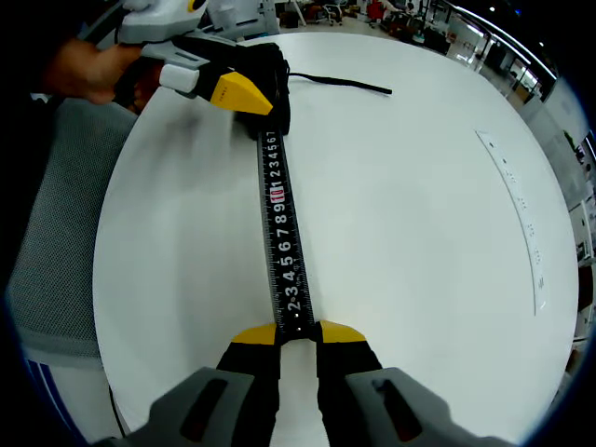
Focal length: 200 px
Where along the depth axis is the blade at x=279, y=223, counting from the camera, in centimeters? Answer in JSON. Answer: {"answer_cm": 12.5}
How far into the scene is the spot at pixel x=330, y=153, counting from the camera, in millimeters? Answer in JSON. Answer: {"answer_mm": 168}
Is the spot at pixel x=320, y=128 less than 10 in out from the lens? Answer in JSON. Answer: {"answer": true}
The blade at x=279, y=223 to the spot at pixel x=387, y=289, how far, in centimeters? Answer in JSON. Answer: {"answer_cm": 9.0}
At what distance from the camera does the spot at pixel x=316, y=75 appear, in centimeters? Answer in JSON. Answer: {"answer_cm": 22.0}
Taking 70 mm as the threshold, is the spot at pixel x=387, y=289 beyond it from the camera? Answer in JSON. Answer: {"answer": true}
